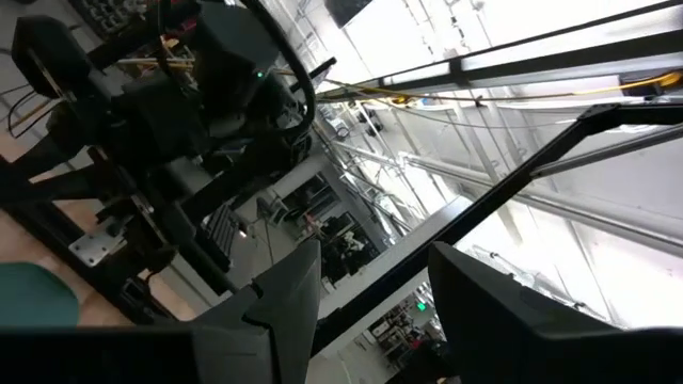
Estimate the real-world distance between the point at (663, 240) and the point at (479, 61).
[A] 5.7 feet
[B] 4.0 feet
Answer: A
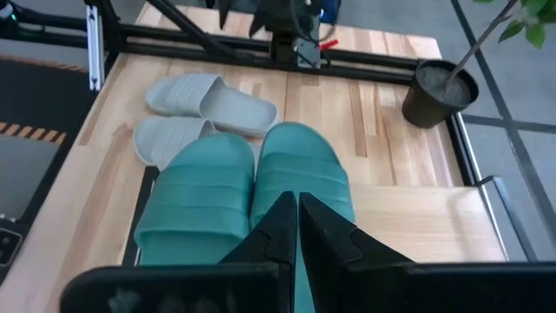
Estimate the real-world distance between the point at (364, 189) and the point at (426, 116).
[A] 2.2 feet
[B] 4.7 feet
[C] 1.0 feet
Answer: C
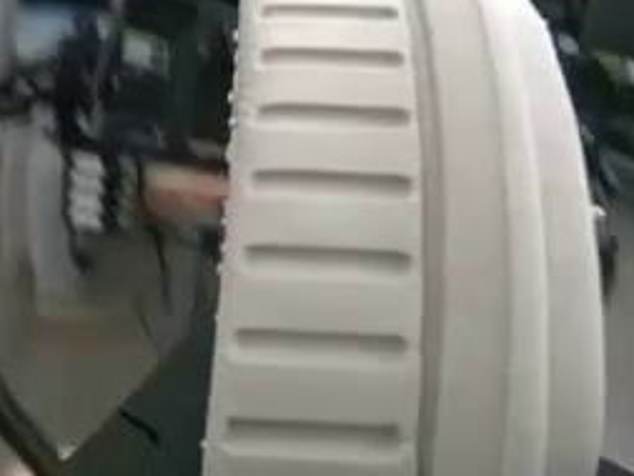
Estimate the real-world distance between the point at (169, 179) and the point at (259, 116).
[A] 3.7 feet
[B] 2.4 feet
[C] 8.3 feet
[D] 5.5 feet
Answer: D
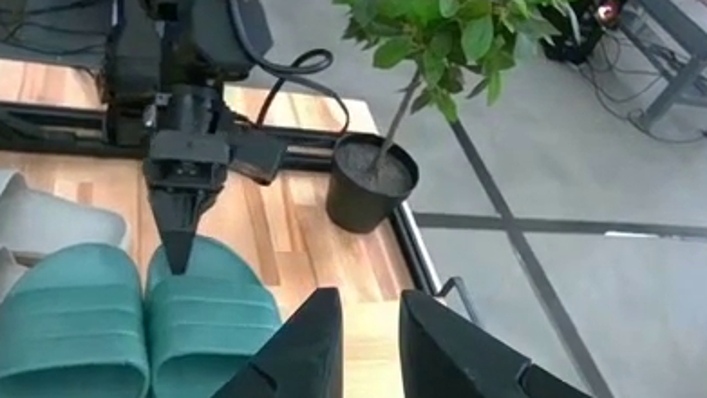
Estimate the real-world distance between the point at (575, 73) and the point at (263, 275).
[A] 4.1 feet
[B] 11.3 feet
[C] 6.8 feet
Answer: B
